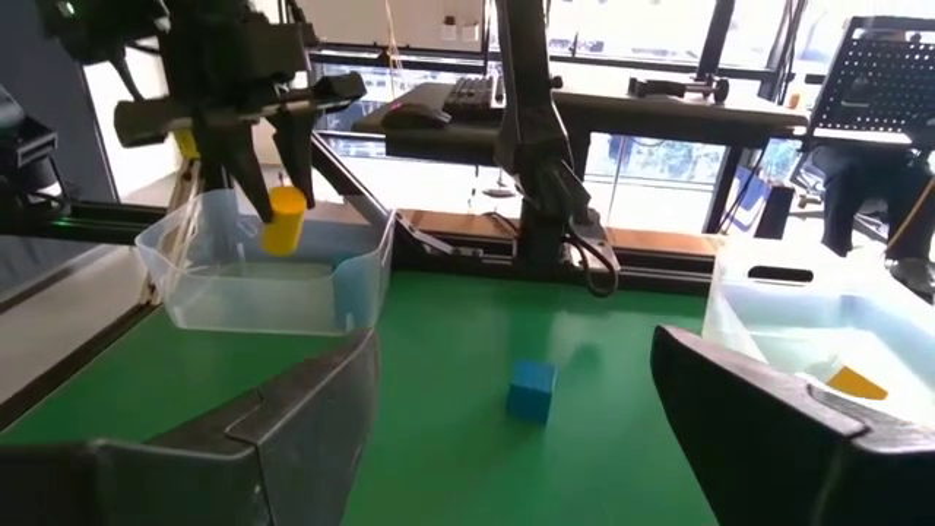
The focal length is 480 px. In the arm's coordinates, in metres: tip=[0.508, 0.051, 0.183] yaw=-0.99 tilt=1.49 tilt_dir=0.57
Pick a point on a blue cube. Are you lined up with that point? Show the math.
Blue cube: at (532, 390)
Where the gripper would land if lowered straight down: below the image
Offset right in the image ≈ 0.037 m
Offset up in the image ≈ 0.168 m
Image right, in the arm's axes = (cos(yaw), sin(yaw)) = (cos(-0.99), sin(-0.99)) = (0.549, -0.836)
Image up, in the arm's axes = (-sin(yaw), cos(yaw)) = (0.836, 0.549)
Move = offset right × image right + offset up × image up = 0.037 × (0.549, -0.836) + 0.168 × (0.836, 0.549) = (0.161, 0.061) m
Target = tip + move = (0.508, 0.051) + (0.161, 0.061) = (0.669, 0.112) m
Length of the move = √(0.161² + 0.061²) = 0.172 m
Lined up (within 0.02 m)? 0.172 ≥ 0.02, so no
